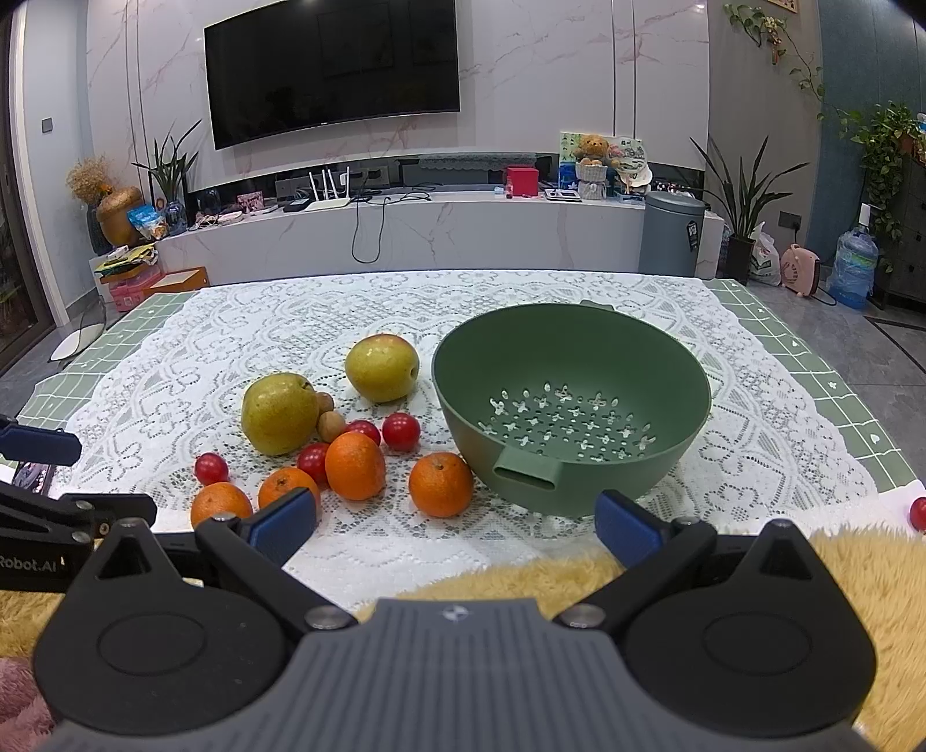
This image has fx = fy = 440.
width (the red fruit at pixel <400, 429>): 0.030 meters.
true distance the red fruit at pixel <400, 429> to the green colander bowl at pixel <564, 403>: 0.152 meters.
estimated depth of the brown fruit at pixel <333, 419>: 0.348 meters.
